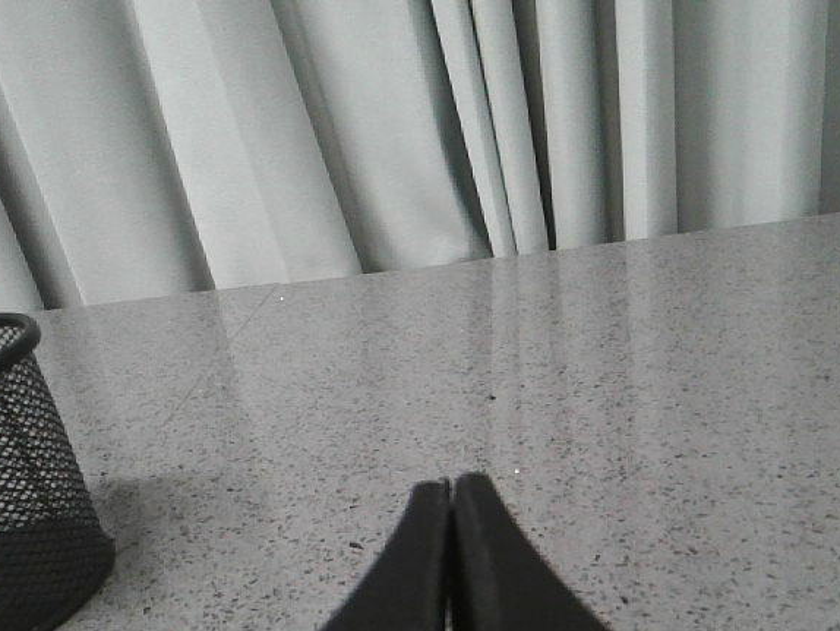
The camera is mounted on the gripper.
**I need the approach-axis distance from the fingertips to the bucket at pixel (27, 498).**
11.2 cm from the fingertips.

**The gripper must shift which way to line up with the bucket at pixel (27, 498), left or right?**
It's left for the bucket at pixel (27, 498).

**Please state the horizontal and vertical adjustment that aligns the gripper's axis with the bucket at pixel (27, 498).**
Move 14.3 cm left and 6.6 cm down.

